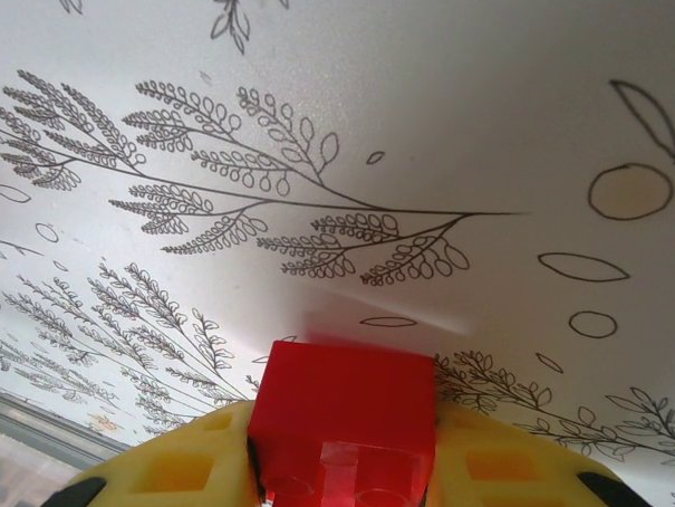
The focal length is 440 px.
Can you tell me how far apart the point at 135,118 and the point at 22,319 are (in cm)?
11.3

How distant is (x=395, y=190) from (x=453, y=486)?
0.044 m

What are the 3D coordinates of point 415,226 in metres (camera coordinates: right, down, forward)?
(0.012, -0.004, 0.066)

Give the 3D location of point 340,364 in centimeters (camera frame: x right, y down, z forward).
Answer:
(0.1, 2.1, 8.2)

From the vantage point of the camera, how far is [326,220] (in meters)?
0.071

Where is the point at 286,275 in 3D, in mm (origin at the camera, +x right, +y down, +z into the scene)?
(-10, 4, 83)

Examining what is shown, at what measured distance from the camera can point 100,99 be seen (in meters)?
0.073

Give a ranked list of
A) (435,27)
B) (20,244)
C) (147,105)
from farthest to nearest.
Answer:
(20,244)
(147,105)
(435,27)

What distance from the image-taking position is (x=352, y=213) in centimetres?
6.9

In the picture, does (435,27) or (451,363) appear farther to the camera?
(451,363)

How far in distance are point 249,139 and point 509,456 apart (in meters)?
0.066

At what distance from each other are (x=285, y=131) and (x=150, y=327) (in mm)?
78

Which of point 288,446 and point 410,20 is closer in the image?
point 410,20

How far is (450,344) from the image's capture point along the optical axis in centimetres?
7.9

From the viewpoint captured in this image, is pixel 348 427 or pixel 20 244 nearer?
pixel 348 427

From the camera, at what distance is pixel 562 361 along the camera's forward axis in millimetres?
72

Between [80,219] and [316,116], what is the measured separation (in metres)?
0.066

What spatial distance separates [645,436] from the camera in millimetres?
76

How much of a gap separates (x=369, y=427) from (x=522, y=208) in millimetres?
43

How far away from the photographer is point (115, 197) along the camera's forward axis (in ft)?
0.286

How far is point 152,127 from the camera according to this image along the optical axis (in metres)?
0.073

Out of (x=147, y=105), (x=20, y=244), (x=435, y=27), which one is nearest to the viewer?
(x=435, y=27)

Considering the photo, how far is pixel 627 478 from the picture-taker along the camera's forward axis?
6.1 cm
